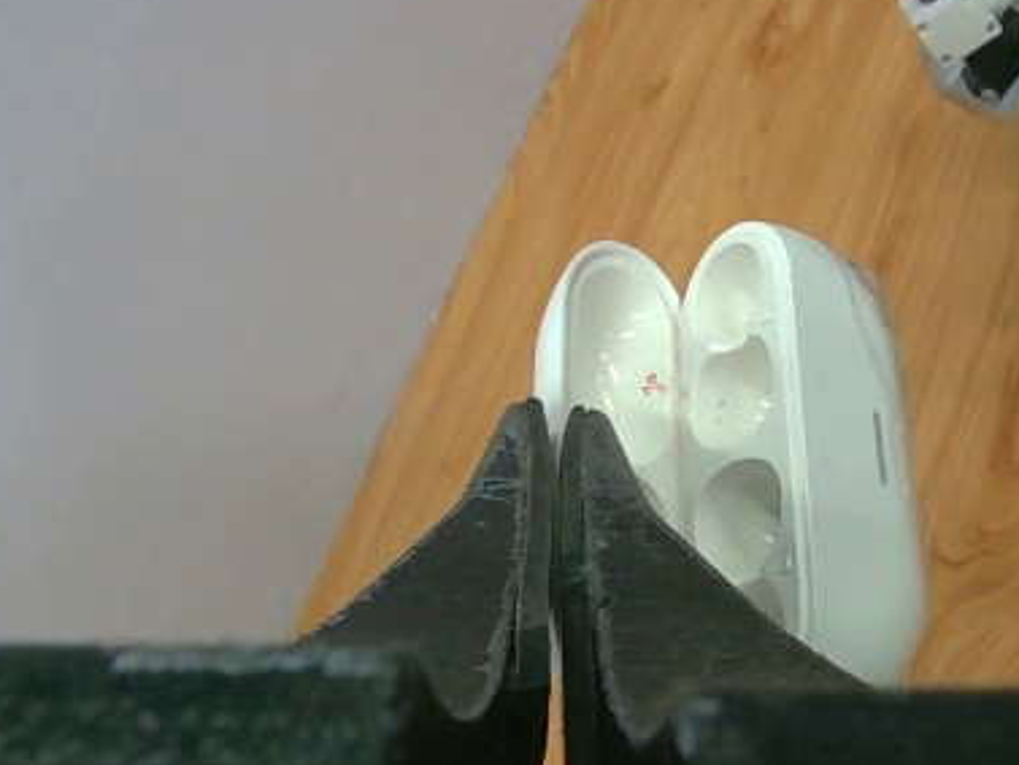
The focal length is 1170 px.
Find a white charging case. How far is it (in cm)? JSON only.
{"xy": [744, 385], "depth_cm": 15.4}
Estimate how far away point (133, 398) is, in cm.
55.9
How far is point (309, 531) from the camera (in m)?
0.640
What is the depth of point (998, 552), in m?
0.427
